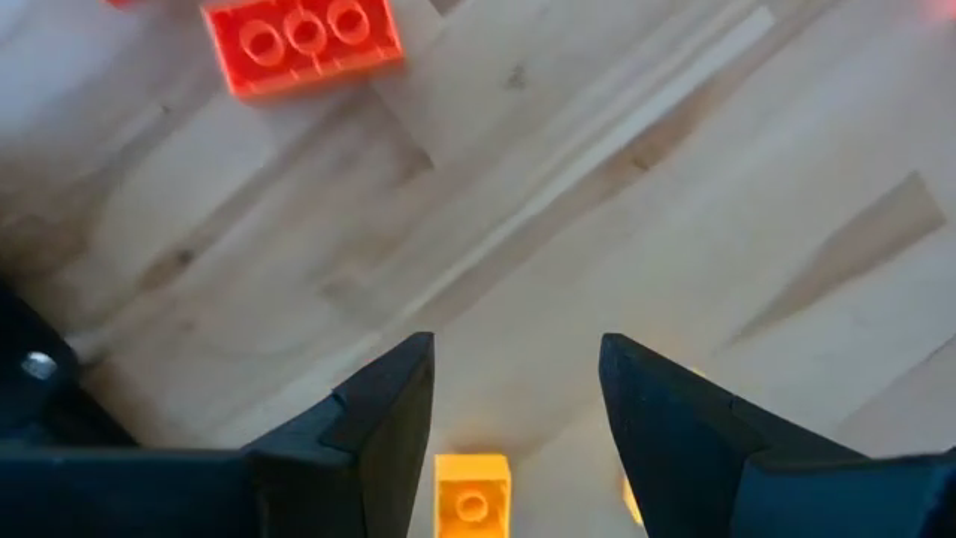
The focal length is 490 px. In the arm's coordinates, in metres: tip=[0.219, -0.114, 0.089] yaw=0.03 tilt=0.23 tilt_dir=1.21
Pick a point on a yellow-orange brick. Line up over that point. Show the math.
Yellow-orange brick: at (471, 493)
Where the gripper would land: (483, 283)
Error right in the image ≈ -0.008 m
Error up in the image ≈ -0.089 m
Image right, in the arm's axes = (cos(yaw), sin(yaw)) = (cos(0.03), sin(0.03)) = (1.000, 0.030)
Image up, in the arm's axes = (-sin(yaw), cos(yaw)) = (-0.030, 1.000)
Move = error right * image right + error up * image up = -0.008 * (1.000, 0.030) + (-0.089) * (-0.030, 1.000) = (-0.005, -0.089) m
New position = tip + move = (0.219, -0.114) + (-0.005, -0.089) = (0.214, -0.203) m
Length of the move = sqrt((-0.005)^2 + (-0.089)^2) = 0.089 m
Lined up before moving (within 0.02 m)? 0.089 >= 0.02, so no
